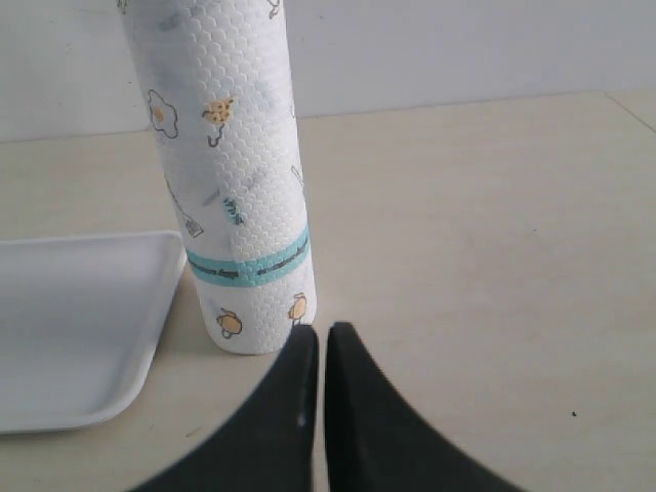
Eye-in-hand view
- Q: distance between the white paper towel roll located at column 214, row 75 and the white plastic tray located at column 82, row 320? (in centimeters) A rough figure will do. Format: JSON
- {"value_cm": 25}
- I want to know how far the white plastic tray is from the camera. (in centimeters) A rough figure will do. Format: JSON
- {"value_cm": 39}
